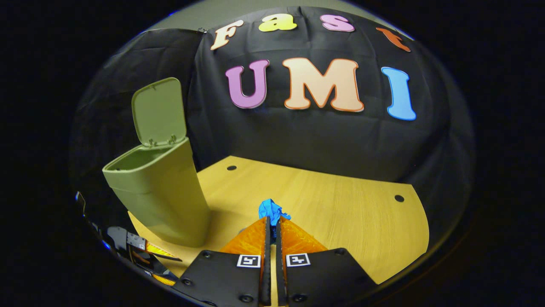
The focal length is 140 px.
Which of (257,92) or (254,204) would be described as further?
(257,92)

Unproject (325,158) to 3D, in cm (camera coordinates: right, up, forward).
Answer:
(25.6, -0.3, 63.2)

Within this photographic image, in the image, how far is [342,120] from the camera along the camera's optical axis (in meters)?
0.527

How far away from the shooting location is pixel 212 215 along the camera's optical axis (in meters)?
0.383

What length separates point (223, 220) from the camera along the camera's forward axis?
364 millimetres

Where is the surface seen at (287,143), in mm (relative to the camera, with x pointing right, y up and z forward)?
(74, 86, 690)

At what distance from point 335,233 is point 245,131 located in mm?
721

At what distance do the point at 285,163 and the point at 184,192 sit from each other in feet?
1.892

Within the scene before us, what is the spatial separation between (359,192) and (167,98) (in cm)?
76.2

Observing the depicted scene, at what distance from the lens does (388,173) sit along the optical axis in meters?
0.495

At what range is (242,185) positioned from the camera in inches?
22.30

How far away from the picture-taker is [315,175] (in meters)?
0.627

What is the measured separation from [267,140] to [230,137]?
273mm

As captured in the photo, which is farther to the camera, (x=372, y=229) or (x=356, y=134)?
(x=356, y=134)

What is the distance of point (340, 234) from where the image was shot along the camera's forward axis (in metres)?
0.288

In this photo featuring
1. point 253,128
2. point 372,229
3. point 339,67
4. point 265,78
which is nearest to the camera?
point 372,229

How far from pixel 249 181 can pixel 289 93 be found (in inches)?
19.79

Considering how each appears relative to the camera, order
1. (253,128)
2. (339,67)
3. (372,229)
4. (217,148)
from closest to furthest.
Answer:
(372,229) < (339,67) < (253,128) < (217,148)

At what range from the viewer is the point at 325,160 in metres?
0.636

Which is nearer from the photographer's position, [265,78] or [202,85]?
[265,78]

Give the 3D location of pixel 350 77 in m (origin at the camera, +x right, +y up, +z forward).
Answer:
(0.346, 0.404, 0.427)

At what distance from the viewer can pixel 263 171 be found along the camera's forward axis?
694 millimetres

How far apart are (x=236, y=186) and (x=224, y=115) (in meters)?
0.528
